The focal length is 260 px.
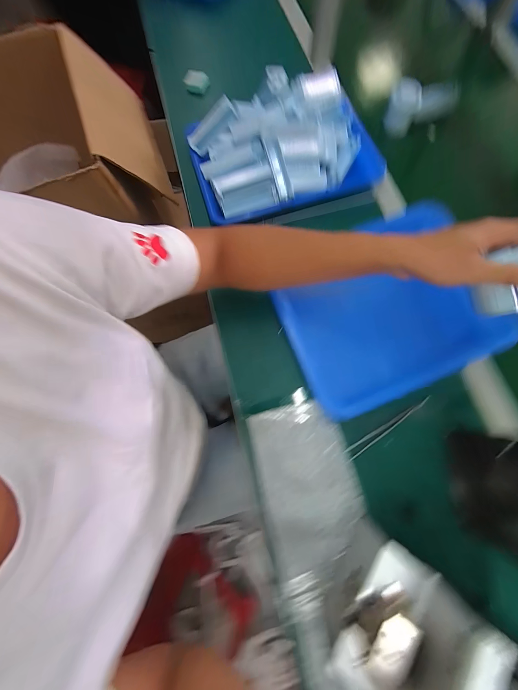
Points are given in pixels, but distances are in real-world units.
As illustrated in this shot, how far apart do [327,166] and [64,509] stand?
1.862 ft

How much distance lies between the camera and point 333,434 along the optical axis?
1.230 ft

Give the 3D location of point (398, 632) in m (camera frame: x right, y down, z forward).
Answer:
(0.127, 0.256, 0.246)

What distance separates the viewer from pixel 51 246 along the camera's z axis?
0.185 meters

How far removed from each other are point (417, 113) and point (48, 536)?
79.2cm

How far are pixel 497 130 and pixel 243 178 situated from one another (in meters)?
0.733

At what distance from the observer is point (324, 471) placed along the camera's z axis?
1.201ft

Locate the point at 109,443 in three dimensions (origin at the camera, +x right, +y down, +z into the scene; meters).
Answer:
(-0.125, 0.082, 0.237)

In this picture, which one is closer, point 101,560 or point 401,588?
point 101,560

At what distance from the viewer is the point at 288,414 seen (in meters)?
0.392

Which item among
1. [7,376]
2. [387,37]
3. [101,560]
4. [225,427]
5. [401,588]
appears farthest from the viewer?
[387,37]

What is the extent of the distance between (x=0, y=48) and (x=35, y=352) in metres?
0.809

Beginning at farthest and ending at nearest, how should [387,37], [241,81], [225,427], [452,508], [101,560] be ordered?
[387,37]
[241,81]
[225,427]
[452,508]
[101,560]

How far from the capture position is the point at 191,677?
277 millimetres

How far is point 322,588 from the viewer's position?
0.344 m

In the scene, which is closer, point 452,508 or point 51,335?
point 51,335

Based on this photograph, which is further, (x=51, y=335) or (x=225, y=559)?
(x=225, y=559)

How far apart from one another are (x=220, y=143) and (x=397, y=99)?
35.0 centimetres

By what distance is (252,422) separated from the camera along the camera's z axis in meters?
0.396

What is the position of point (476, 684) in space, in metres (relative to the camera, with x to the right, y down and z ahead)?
(0.163, 0.250, 0.202)

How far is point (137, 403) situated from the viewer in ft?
0.878

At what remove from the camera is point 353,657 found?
0.256 meters

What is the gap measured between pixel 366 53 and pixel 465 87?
1.074 metres
